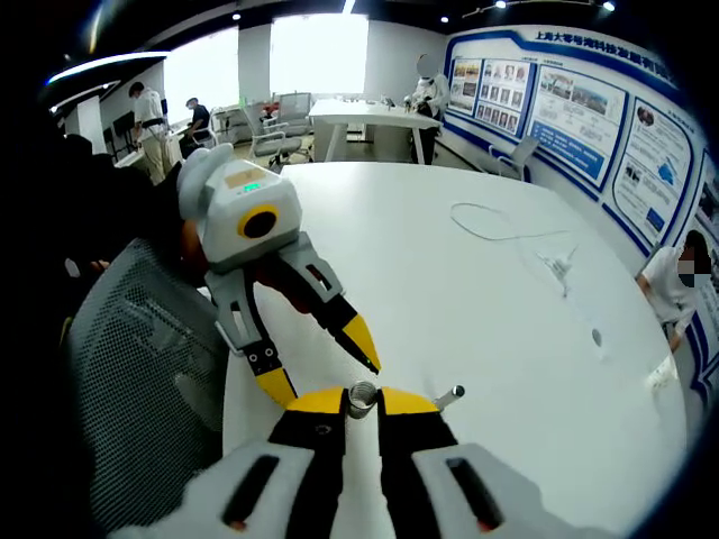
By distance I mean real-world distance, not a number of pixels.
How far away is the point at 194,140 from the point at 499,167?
397.3 centimetres

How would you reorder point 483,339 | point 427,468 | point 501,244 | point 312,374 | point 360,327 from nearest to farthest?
point 427,468 → point 360,327 → point 312,374 → point 483,339 → point 501,244

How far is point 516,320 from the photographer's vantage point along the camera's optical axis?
0.300m

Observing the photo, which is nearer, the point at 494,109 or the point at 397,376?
the point at 397,376

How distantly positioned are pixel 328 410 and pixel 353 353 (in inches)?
4.02

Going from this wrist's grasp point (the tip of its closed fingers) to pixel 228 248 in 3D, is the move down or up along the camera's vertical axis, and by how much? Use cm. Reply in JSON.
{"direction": "up", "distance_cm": 8.0}

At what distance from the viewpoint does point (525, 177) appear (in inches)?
82.42

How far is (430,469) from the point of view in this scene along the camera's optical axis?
0.147 feet

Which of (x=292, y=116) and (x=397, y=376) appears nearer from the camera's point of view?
(x=397, y=376)

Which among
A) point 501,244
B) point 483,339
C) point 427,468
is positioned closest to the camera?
point 427,468

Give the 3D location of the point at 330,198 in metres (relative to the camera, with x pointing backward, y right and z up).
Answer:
(-0.502, -0.073, 0.175)

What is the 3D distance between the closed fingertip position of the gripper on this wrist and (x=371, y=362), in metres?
0.051

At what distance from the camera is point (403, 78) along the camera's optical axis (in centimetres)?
309.0

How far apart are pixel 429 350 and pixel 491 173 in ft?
10.798

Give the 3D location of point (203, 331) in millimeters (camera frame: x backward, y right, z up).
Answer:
(-235, -194, -67)

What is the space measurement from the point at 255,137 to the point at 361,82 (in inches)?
106.29

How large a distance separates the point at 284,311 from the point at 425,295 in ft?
0.628

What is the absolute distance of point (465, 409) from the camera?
0.702 ft

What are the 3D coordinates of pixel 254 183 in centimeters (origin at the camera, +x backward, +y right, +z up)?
(-12.8, -6.8, 5.8)

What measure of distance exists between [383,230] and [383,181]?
233mm

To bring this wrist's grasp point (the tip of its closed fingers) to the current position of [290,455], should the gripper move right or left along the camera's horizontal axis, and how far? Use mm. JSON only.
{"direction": "left", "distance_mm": 24}

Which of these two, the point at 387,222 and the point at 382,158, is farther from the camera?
the point at 382,158

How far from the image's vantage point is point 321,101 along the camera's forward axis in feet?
8.942

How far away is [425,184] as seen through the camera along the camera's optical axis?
0.595 metres

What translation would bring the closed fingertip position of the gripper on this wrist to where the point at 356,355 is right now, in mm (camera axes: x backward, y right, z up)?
(-54, -10, 0)

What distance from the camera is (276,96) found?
2857 millimetres

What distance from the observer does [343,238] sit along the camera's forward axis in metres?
0.401
